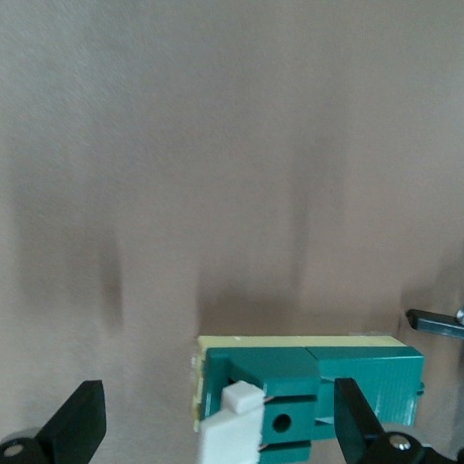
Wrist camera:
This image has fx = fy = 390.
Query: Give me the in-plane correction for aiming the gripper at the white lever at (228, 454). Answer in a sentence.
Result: Translate 0.4 cm right and 2.1 cm down.
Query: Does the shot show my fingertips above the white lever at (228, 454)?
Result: Yes.
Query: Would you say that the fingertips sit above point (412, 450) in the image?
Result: Yes.
